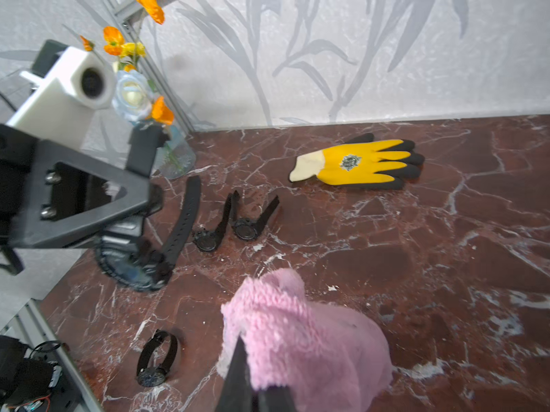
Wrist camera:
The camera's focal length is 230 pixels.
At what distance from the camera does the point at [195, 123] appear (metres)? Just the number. 0.916
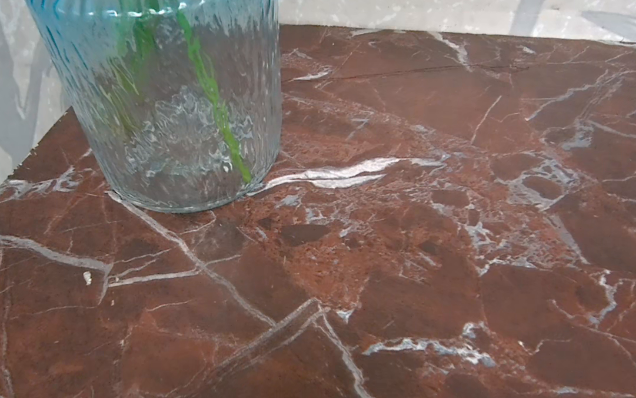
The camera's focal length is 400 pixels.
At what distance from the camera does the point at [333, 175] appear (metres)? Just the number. 0.258
